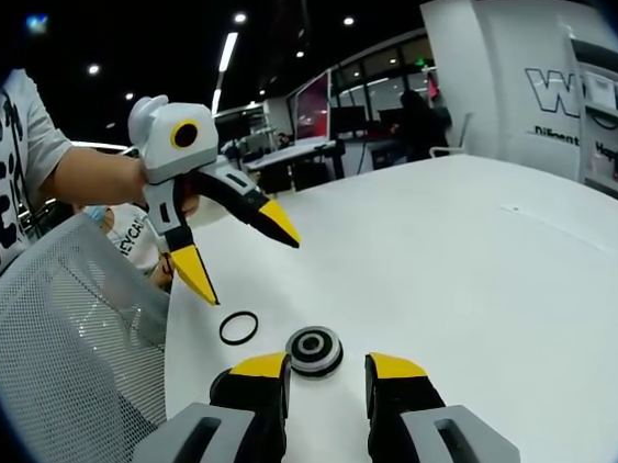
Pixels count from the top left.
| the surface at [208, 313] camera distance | 24.1 cm |
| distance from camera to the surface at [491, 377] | 10.1 cm |
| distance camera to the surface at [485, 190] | 43.1 cm |
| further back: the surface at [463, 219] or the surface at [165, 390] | the surface at [463, 219] |
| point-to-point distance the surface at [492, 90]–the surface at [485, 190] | 195.3 cm |
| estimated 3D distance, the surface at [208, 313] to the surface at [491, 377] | 28.4 cm |
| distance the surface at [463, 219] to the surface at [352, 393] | 32.8 cm |
